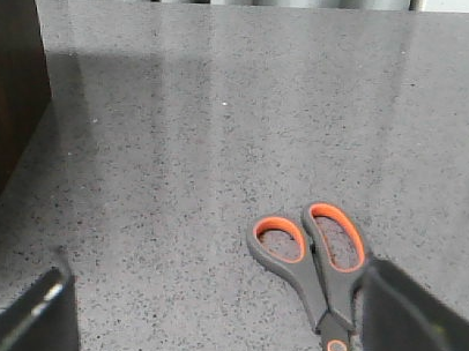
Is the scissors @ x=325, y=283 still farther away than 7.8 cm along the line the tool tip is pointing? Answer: Yes.
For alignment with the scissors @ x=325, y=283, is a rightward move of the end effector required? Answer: Yes.
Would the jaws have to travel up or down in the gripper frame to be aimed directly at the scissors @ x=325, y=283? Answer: Down.
